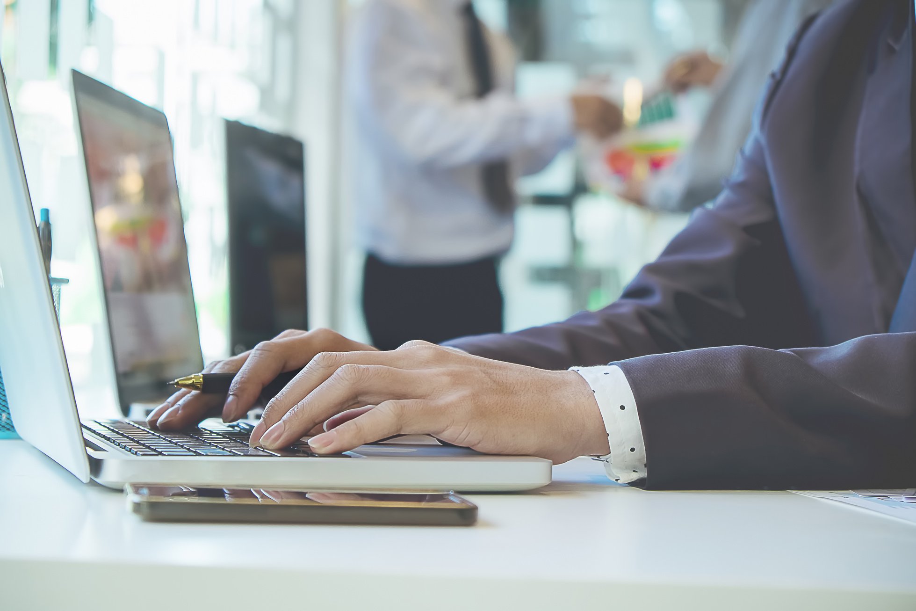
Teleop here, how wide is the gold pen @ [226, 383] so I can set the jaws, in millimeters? Best guess: 10 mm.
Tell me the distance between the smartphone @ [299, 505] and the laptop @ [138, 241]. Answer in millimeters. 451 mm or so.
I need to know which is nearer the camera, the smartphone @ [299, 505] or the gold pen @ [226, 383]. It's the smartphone.
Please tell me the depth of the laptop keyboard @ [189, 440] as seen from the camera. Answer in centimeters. About 57.6 cm.
